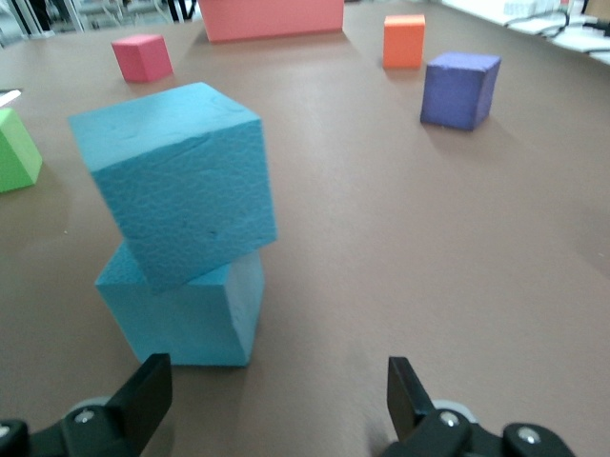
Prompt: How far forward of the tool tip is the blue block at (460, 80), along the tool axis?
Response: 22.3cm

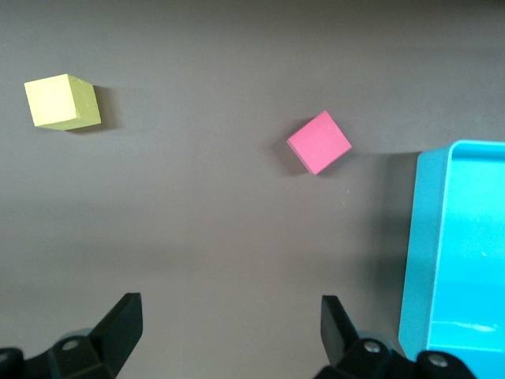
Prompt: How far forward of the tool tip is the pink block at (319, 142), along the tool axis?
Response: 24.5cm

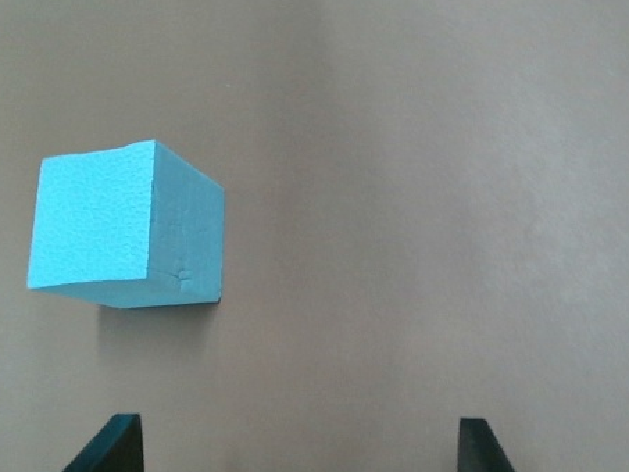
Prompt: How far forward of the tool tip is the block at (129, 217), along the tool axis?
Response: 6.2cm

